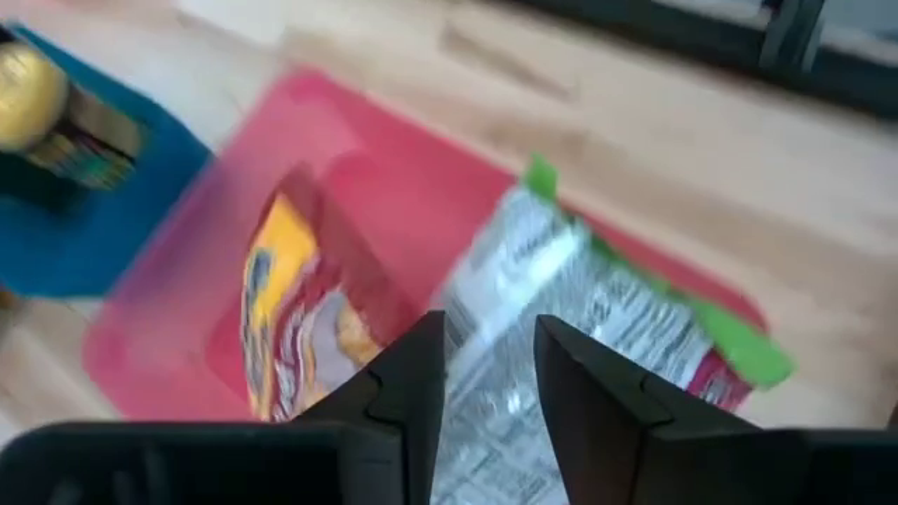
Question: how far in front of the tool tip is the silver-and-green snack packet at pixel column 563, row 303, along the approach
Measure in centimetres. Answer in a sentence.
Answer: That'd be 4.0 cm.

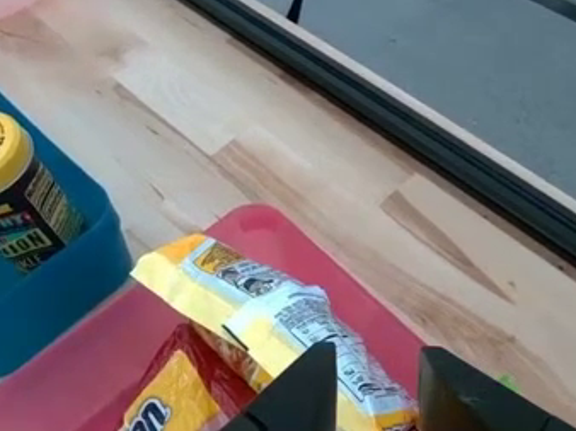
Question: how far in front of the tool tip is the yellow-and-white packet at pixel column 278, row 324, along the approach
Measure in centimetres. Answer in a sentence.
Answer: That'd be 8.5 cm.

